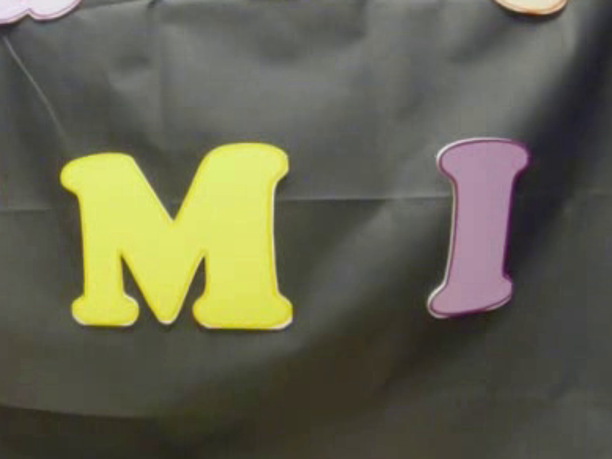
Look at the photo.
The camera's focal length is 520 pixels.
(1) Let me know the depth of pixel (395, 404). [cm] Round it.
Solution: 78 centimeters.
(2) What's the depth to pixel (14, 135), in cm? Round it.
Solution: 72 centimeters.
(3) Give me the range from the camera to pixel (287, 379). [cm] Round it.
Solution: 75 centimeters.
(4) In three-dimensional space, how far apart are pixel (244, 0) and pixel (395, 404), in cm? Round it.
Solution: 79 centimeters.
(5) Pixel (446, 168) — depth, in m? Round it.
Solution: 0.76 meters.
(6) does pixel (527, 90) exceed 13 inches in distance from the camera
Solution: Yes.
